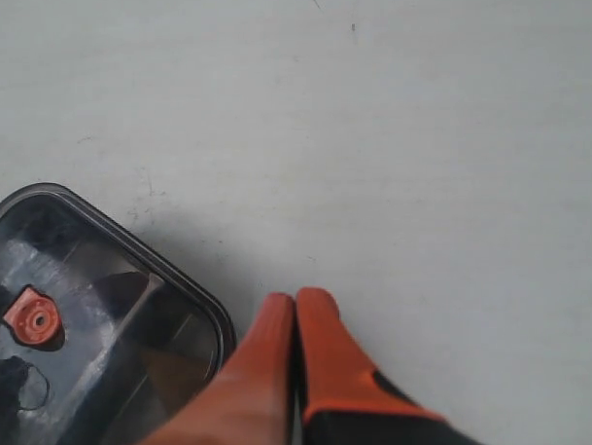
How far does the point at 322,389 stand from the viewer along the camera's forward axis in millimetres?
76

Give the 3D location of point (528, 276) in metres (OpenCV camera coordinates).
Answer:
(0.159, 0.036, 0.334)

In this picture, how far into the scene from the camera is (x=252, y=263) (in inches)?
15.21

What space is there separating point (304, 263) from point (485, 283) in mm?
131

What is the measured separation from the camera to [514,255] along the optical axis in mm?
341

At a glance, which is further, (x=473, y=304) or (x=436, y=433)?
(x=473, y=304)

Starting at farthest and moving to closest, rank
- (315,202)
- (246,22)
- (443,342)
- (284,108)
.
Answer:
(246,22) > (284,108) > (315,202) > (443,342)

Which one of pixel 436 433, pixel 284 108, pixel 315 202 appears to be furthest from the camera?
pixel 284 108

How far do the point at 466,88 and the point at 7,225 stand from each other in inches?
14.40

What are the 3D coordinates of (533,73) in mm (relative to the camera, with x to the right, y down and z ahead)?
(191, -120, 386)

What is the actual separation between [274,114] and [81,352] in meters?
0.247

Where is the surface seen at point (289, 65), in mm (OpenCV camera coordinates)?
(-6, -148, 448)

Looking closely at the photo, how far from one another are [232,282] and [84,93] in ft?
0.899

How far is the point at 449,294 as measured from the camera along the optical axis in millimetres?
342

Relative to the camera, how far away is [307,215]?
0.390 m

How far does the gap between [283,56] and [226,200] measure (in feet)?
0.502

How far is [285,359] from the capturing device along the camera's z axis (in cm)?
8.9

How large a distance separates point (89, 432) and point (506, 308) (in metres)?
0.279

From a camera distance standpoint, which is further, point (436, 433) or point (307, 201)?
point (307, 201)

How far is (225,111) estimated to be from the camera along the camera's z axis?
0.447 m

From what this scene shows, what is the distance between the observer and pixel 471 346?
32.7 centimetres

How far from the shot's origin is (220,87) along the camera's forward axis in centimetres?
45.9

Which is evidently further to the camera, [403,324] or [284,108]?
[284,108]
